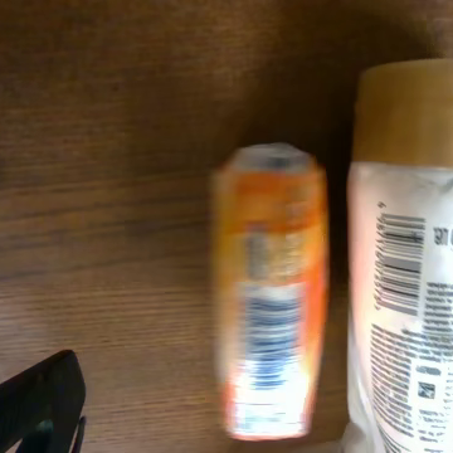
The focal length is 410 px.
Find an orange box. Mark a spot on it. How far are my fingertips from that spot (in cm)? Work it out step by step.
Where the fingertips would meet: pixel (282, 372), depth ≈ 9.5 cm
Orange box: pixel (269, 205), depth ≈ 9.0 cm
Ahead = object depth - fingertip depth = 9.0 - 9.5 = -0.5 cm
Right of the fingertips ≈ -0.3 cm
Down from the fingertips ≈ -3.8 cm
Straight-line distance = √(ahead² + right² + down²) = √((-0.5)² + (-0.3)² + (-3.8)²) = 3.8 cm
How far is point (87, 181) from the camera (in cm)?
13.7
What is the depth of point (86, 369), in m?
0.156
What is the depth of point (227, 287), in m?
0.099
